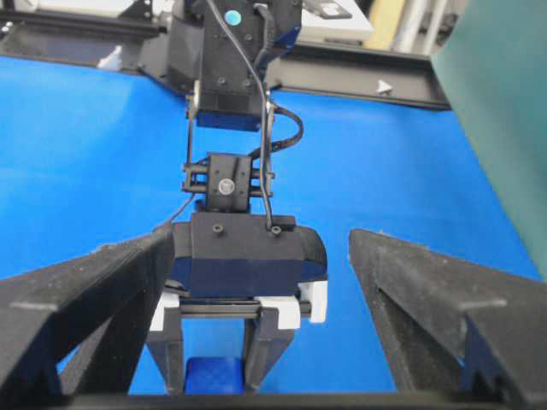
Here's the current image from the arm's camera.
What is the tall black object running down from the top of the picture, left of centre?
It is a black robot arm with cables running along it.

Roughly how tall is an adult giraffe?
About 4.5 to 5.5 metres.

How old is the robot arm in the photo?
I can't tell its age from a photo.

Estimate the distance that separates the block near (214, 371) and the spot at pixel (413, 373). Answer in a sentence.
I get 27.9 cm.

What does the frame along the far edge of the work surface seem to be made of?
Dark metal, it seems.

